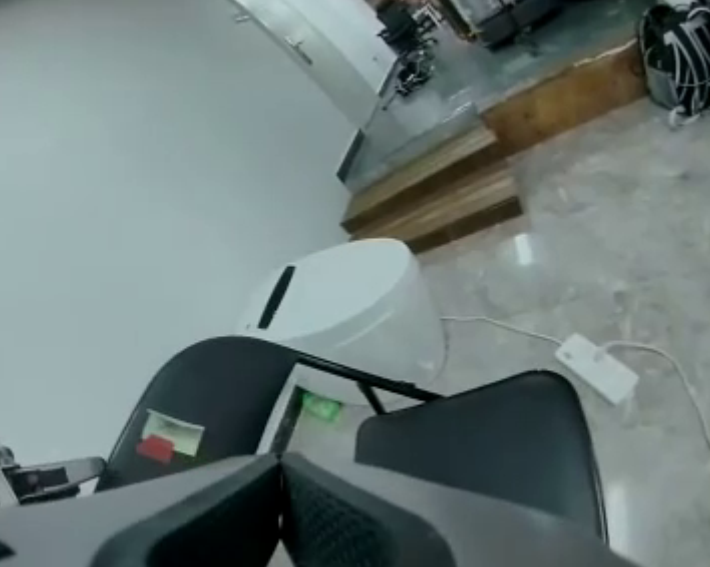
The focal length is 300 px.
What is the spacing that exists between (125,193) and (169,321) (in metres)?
0.58

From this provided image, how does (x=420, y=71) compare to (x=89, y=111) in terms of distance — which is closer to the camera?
(x=89, y=111)

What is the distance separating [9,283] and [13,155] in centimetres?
53.3

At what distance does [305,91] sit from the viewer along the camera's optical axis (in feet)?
7.82

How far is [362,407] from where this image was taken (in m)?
1.19

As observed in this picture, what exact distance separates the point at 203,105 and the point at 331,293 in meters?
1.42

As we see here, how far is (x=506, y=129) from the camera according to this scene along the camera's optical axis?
61.66 inches

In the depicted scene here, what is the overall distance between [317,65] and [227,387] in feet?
10.90

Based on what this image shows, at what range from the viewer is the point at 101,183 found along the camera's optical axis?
35.79 inches

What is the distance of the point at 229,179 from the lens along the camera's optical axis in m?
1.45

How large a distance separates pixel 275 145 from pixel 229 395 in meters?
1.81

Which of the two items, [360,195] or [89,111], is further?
[360,195]

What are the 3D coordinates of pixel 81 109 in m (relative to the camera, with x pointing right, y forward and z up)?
(-1.144, 0.892, 0.823)

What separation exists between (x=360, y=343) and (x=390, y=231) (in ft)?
3.56

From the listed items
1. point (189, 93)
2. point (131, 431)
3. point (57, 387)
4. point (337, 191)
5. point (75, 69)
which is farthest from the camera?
point (337, 191)

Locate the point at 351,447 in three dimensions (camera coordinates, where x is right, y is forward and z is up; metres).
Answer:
(0.010, 1.074, -0.624)

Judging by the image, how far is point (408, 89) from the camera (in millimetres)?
2996

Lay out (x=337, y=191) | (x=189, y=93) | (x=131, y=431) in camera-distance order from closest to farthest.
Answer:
1. (x=131, y=431)
2. (x=189, y=93)
3. (x=337, y=191)

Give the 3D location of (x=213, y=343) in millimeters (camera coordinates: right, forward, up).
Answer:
(-226, 445, -97)

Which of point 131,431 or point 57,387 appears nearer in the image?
point 131,431

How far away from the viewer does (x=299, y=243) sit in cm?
170.7

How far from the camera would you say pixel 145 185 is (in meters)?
1.06

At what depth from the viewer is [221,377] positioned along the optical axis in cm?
41.3
